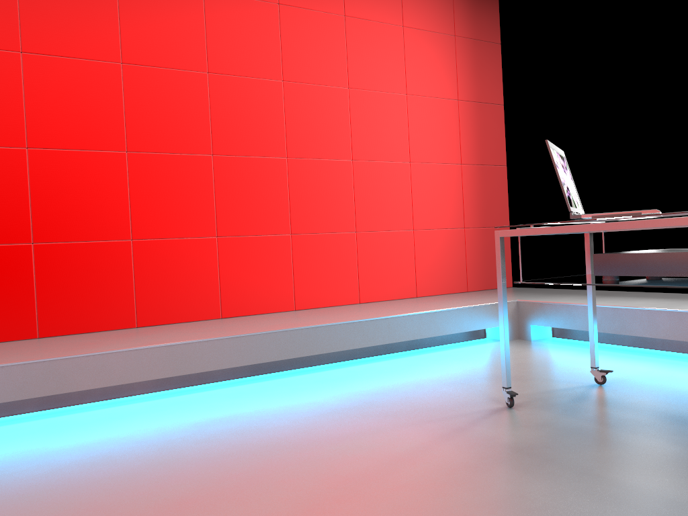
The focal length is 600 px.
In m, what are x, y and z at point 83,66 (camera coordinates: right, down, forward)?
(-1.43, -1.05, 3.27)

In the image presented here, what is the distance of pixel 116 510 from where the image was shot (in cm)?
151

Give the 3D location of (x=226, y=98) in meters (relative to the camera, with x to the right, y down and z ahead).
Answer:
(-0.72, -0.99, 3.68)

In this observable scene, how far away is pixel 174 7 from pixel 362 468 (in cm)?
296

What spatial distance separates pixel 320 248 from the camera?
4001 millimetres

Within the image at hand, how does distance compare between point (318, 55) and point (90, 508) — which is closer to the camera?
point (90, 508)

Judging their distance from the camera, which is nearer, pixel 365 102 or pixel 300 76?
pixel 300 76

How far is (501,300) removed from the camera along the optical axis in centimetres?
227

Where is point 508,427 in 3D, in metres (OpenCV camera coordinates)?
(0.56, 0.58, 2.02)

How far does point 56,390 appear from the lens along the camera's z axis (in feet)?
8.05

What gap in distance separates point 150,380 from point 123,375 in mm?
268

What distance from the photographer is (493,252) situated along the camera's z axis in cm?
481

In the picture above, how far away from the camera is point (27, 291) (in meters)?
3.11

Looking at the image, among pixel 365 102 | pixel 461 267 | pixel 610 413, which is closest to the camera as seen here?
pixel 610 413

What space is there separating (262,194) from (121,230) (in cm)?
89

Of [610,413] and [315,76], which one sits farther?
[315,76]

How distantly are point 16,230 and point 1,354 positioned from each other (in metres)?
0.75

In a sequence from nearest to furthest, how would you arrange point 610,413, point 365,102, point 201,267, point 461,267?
point 610,413
point 201,267
point 365,102
point 461,267

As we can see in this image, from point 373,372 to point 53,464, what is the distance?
1.57m

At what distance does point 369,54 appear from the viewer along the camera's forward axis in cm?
423

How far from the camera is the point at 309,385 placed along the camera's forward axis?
2.82 metres

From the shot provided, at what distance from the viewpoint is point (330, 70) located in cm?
406

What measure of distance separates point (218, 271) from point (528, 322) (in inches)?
77.0
